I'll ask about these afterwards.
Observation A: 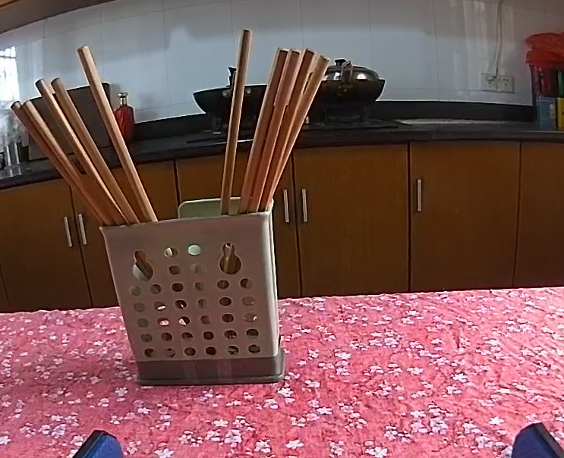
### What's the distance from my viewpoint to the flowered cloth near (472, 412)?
0.30 meters.

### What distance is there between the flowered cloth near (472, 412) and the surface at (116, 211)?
0.31 meters.

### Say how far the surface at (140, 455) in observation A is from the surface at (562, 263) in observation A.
1.76 meters.

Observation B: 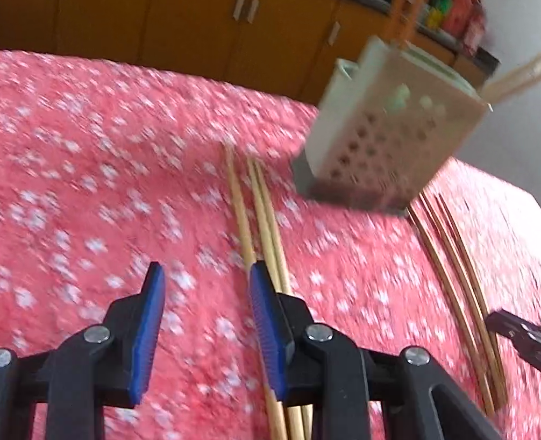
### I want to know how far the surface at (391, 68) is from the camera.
0.19 meters.

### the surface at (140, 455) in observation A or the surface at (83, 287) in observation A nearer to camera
The surface at (140, 455) in observation A.

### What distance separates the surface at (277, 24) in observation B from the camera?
1.21 meters.

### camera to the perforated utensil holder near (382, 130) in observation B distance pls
0.24 meters.

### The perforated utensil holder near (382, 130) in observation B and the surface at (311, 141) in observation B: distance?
0.07 meters.

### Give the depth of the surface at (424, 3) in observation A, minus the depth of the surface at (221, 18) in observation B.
0.77 meters.

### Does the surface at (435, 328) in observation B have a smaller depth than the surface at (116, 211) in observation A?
Yes.

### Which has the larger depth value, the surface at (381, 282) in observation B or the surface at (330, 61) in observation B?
The surface at (330, 61) in observation B.

